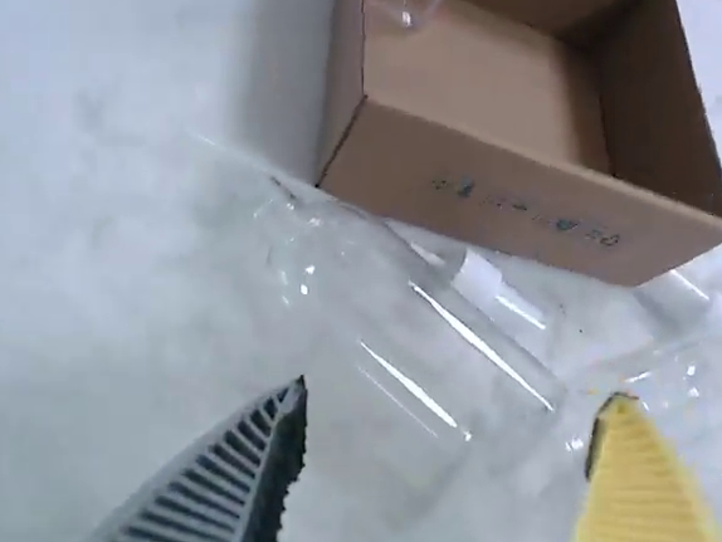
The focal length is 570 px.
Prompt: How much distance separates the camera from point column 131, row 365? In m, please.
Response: 0.162 m

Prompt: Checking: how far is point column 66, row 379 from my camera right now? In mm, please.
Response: 155 mm

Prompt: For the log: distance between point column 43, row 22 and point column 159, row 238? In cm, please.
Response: 9.2 cm

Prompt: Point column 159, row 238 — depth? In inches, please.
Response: 7.1 in

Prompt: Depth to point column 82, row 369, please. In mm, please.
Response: 157 mm

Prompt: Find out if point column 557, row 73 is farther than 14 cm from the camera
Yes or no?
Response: Yes

